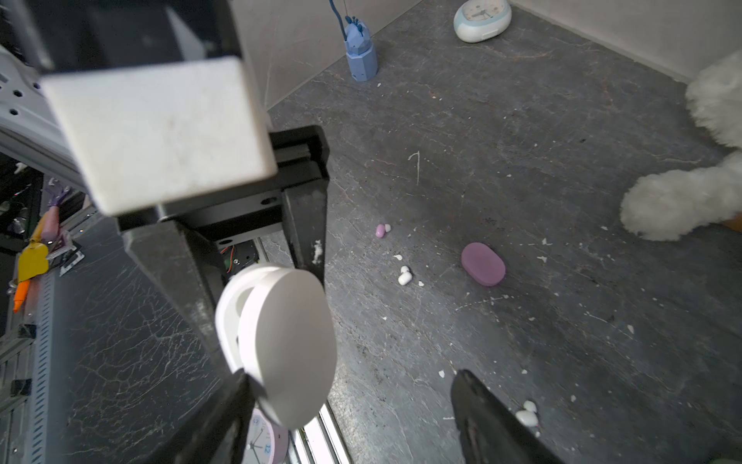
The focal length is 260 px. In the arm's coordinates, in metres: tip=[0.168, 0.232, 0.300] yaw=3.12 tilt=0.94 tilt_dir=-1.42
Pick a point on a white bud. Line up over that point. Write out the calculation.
White bud: pixel (405, 277)
Going straight down, the gripper lands at: (402, 371)
Error right in the image ≈ 0.014 m
Error up in the image ≈ 0.118 m
Image right, in the arm's axes = (cos(yaw), sin(yaw)) = (cos(3.12), sin(3.12)) = (-1.000, 0.022)
Image up, in the arm's axes = (-sin(yaw), cos(yaw)) = (-0.022, -1.000)
Move = error right · image right + error up · image up = 0.014 · (-1.000, 0.022) + 0.118 · (-0.022, -1.000) = (-0.017, -0.118) m
New position = tip + move = (0.168, 0.232) + (-0.017, -0.118) = (0.151, 0.114) m
Length of the move = √((-0.017)² + (-0.118)²) = 0.119 m
Already lined up (within 0.02 m)? 0.119 ≥ 0.02, so no
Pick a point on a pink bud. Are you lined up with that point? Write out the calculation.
Pink bud: pixel (381, 230)
Going straight down, the gripper lands at: (402, 371)
Error right in the image ≈ -0.018 m
Error up in the image ≈ 0.194 m
Image right, in the arm's axes = (cos(yaw), sin(yaw)) = (cos(3.12), sin(3.12)) = (-1.000, 0.022)
Image up, in the arm's axes = (-sin(yaw), cos(yaw)) = (-0.022, -1.000)
Move = error right · image right + error up · image up = -0.018 · (-1.000, 0.022) + 0.194 · (-0.022, -1.000) = (0.014, -0.194) m
New position = tip + move = (0.168, 0.232) + (0.014, -0.194) = (0.182, 0.038) m
Length of the move = √(0.014² + (-0.194)²) = 0.195 m
Lined up (within 0.02 m)? 0.195 ≥ 0.02, so no
